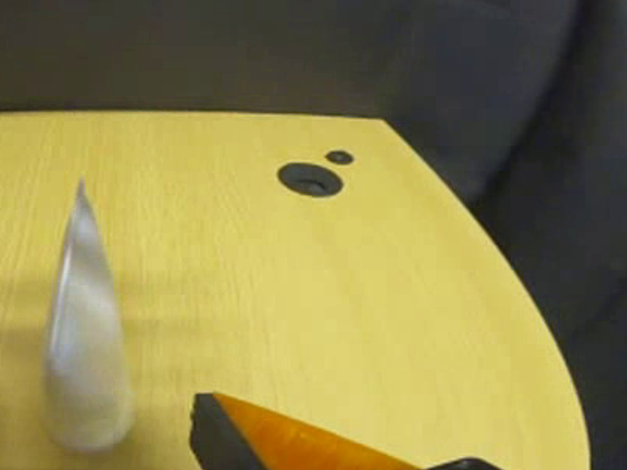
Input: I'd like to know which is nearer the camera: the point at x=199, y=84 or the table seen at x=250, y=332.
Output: the table seen at x=250, y=332
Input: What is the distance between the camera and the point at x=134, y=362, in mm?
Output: ~223 millimetres
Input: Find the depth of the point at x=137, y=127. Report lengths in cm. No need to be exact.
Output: ~40 centimetres
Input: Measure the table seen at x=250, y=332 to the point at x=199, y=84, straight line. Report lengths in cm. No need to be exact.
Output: ~30 centimetres
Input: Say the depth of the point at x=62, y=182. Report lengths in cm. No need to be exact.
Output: ~31 centimetres
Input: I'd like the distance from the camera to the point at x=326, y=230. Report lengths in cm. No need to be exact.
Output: ~37 centimetres
